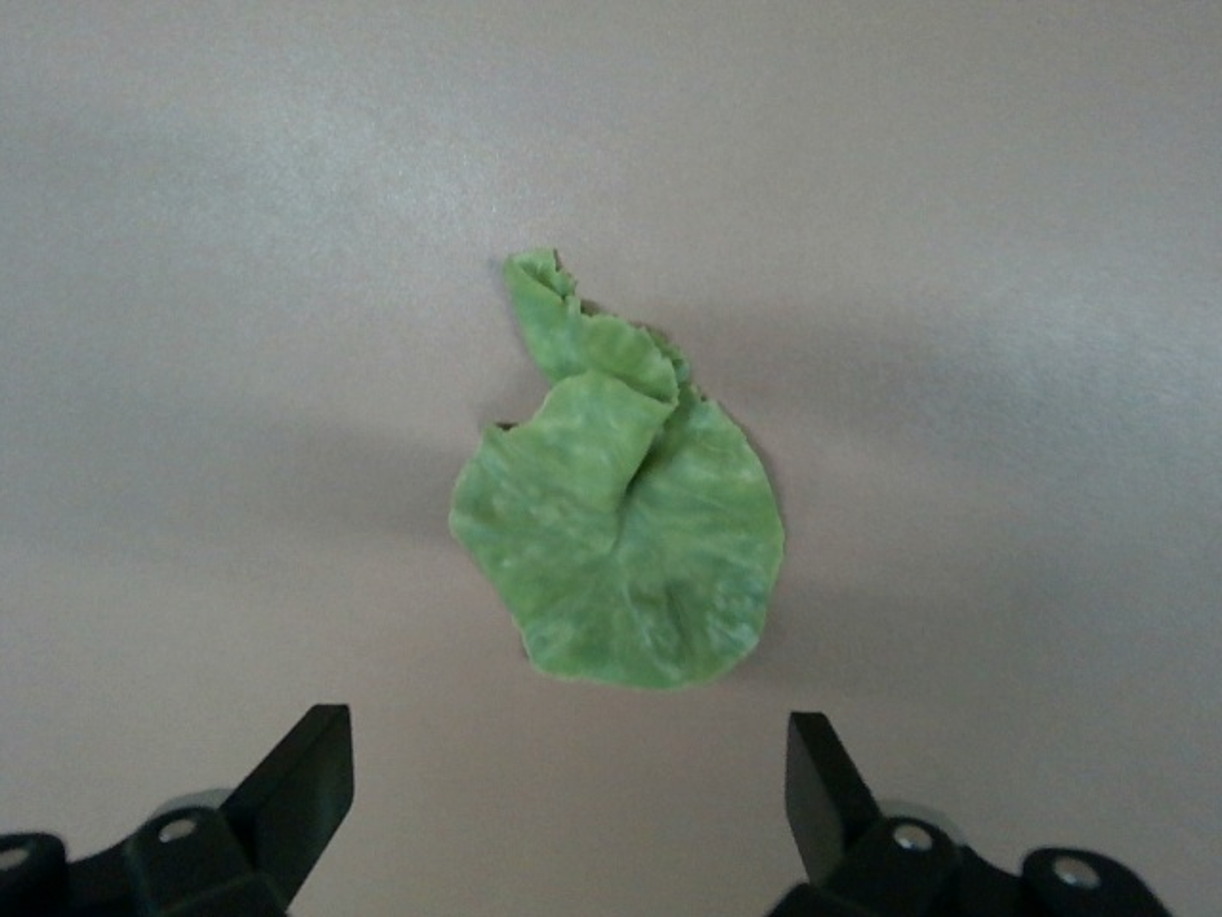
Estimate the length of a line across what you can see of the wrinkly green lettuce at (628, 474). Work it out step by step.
Actual size ≈ 12.4 cm
Opposite edges: (582, 678), (660, 336)
Size in the image = √((660 − 582)² + (678 − 336)²) = 351 px
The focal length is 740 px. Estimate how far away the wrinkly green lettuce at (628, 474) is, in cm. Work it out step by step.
Distance = focal length × actual size ÷ size in the image = 740 × 12.4 ÷ 351 = 26.1 cm
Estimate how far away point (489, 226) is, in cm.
23.3
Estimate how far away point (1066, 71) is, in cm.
21.3
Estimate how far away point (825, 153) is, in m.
0.222
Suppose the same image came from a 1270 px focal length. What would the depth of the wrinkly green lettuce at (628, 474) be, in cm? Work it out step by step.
Distance = focal length × actual size ÷ size in the image = 1270 × 12.4 ÷ 351 = 44.9 cm
